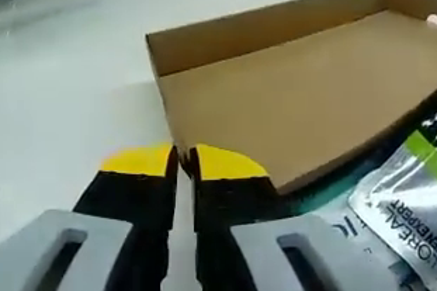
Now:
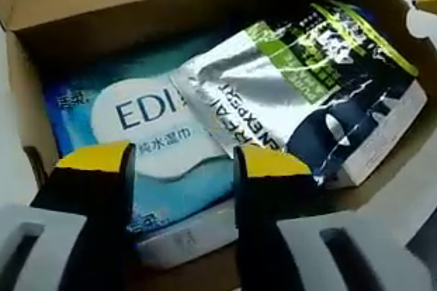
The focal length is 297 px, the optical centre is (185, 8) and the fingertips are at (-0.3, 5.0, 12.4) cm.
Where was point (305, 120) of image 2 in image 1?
out of view
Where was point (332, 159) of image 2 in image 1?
out of view
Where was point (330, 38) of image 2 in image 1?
out of view
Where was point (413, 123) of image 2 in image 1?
out of view
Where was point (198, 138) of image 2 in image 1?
[380, 252]
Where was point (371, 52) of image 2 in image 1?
out of view
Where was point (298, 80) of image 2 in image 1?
out of view
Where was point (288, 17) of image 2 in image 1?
[433, 119]
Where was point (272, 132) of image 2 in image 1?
[436, 232]
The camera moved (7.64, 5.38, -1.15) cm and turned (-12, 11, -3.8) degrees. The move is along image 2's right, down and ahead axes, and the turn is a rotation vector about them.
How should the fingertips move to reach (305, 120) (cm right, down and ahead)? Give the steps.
Same point in image 1: out of view, so can't triangulate
Estimated depth ≈ 16.5 cm
Right of the camera ≈ 7.5 cm
Down from the camera ≈ 6.9 cm
Offset = (right, down, depth) - fingertips = (7.5, 6.9, 16.5) - (-0.3, 5.0, 12.4) = (7.8, 1.9, 4.1) cm
Between the fingers? no
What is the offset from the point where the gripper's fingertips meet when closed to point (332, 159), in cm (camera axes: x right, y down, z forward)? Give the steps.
Same point in image 1: out of view, so can't triangulate
Estimated depth ≈ 14.7 cm
Right of the camera ≈ 8.9 cm
Down from the camera ≈ 9.1 cm
Offset = (right, down, depth) - fingertips = (8.9, 9.1, 14.7) - (-0.3, 5.0, 12.4) = (9.2, 4.1, 2.3) cm
Between the fingers? no
